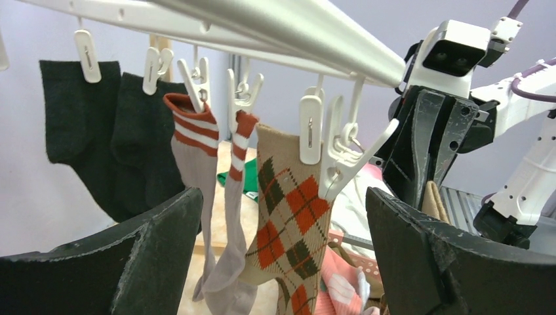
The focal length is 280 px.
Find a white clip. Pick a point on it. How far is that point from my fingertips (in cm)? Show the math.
Where the fingertips would meet: at (282, 194), depth ≈ 14.9 cm
White clip: at (197, 88), depth ≈ 27.0 cm
Forward = object depth − fingertip depth = 27.0 − 14.9 = 12.1 cm
Right of the fingertips ≈ -8.1 cm
Down from the fingertips ≈ -8.5 cm
Straight-line distance = √(forward² + right² + down²) = √(12.1² + (-8.1)² + (-8.5)²) = 16.9 cm
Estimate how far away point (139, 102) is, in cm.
32.6
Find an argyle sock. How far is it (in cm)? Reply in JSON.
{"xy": [284, 256], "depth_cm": 26.3}
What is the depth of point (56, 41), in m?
0.437
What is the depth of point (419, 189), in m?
0.246
